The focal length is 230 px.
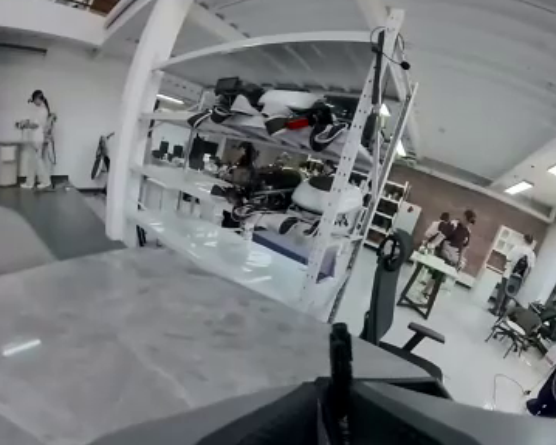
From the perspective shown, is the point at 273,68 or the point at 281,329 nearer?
the point at 281,329

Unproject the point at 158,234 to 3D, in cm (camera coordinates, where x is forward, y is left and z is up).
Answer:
(178.7, 91.8, -7.1)

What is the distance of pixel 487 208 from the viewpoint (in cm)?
385.6

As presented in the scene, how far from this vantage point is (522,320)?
1985 mm

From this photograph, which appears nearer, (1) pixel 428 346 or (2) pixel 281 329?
(2) pixel 281 329

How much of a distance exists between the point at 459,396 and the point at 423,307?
5.460 ft

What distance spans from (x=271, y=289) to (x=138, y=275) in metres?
0.93

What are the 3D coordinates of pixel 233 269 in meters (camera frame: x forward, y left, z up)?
(1.431, 0.279, -0.277)

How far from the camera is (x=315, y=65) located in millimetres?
1256

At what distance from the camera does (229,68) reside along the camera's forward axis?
165.9cm

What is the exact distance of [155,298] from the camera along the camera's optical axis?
0.35 meters

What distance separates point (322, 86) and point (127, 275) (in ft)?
5.29

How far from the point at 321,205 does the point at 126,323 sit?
2.786 ft

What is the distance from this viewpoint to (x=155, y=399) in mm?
188

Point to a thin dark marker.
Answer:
[338, 348]

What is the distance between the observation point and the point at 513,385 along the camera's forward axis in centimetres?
133.8

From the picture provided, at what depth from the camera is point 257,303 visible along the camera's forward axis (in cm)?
40.1

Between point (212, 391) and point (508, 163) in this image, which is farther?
point (508, 163)
